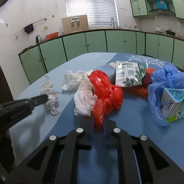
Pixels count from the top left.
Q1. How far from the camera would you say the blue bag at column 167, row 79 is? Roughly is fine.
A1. About 107 mm.

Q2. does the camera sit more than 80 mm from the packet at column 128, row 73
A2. yep

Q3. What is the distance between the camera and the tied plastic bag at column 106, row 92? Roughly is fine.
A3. Estimated at 122 mm.

